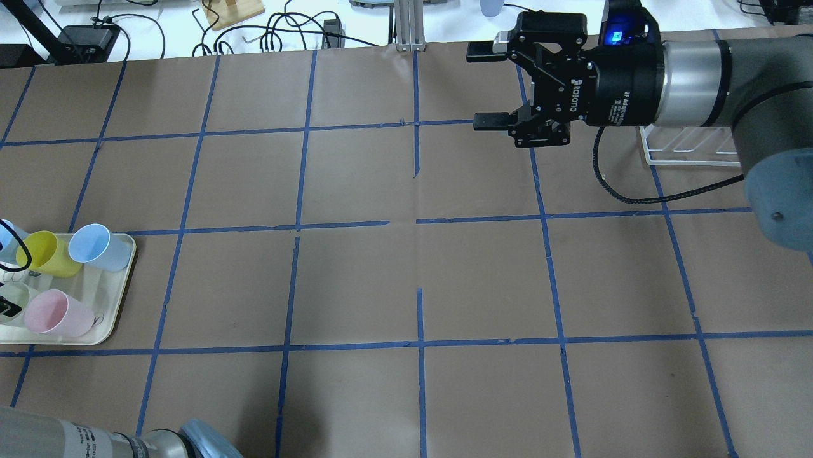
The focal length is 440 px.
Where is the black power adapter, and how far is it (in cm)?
(333, 35), 118.1 cm
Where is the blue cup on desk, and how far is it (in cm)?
(489, 7), 118.7 cm
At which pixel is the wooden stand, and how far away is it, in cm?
(220, 14), 125.3 cm
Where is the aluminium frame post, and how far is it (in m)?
(409, 14), 0.971 m
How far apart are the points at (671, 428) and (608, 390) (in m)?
0.107
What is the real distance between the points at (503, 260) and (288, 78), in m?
0.660
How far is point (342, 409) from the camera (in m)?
0.747
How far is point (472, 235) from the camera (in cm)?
86.5
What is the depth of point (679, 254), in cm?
83.1
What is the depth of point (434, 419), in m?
0.731
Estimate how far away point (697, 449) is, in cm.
69.7
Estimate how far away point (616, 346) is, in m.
0.768
